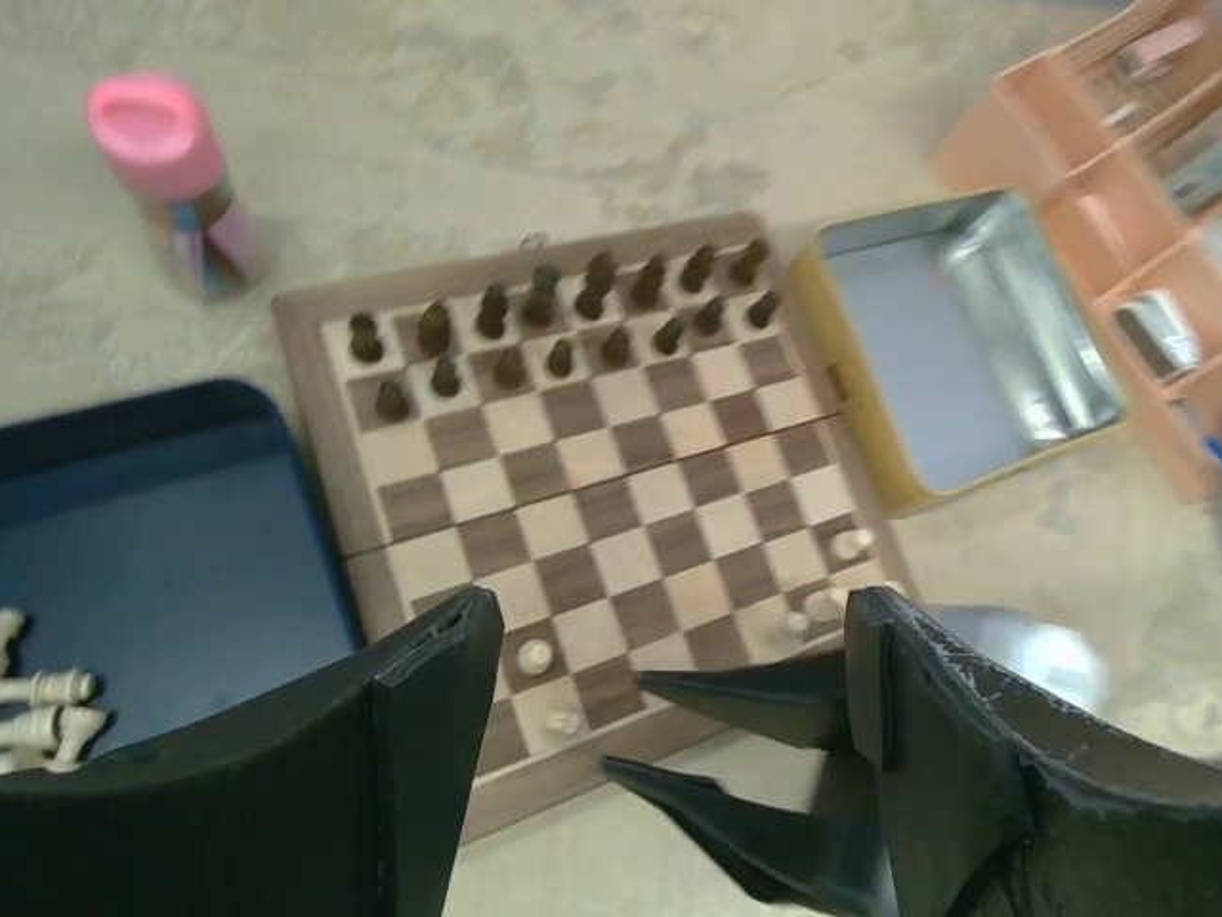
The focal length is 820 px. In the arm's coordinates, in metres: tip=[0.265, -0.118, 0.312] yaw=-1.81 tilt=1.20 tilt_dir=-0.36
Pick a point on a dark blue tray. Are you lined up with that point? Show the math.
Dark blue tray: pixel (149, 539)
Where the gripper would land, going straight down: (535, 704)
Offset right in the picture ~ -0.184 m
Offset up in the picture ~ 0.071 m
Picture right, in the arm's axes = (cos(yaw), sin(yaw)) = (cos(-1.81), sin(-1.81)) = (-0.237, -0.972)
Picture up, in the arm's axes = (-sin(yaw), cos(yaw)) = (0.972, -0.237)
Move = offset right * picture right + offset up * picture up = -0.184 * (-0.237, -0.972) + 0.071 * (0.972, -0.237) = (0.113, 0.162) m
Target = tip + move = (0.265, -0.118) + (0.113, 0.162) = (0.378, 0.044) m
Distance to move = sqrt(0.113**2 + 0.162**2) = 0.198 m
Lined up (within 0.02 m)? 0.198 >= 0.02, so no
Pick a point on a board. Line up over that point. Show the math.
Board: pixel (638, 491)
Where the gripper would land, going straight down: (535, 704)
Offset right in the picture ~ 0.046 m
Offset up in the picture ~ 0.112 m
Picture right, in the arm's axes = (cos(yaw), sin(yaw)) = (cos(-1.81), sin(-1.81)) = (-0.237, -0.972)
Picture up, in the arm's axes = (-sin(yaw), cos(yaw)) = (0.972, -0.237)
Move = offset right * picture right + offset up * picture up = 0.046 * (-0.237, -0.972) + 0.112 * (0.972, -0.237) = (0.098, -0.071) m
Target = tip + move = (0.265, -0.118) + (0.098, -0.071) = (0.363, -0.189) m
Distance to move = sqrt(0.098**2 + (-0.071)**2) = 0.121 m
Lined up to begin with (within 0.02 m)? 0.121 >= 0.02, so no
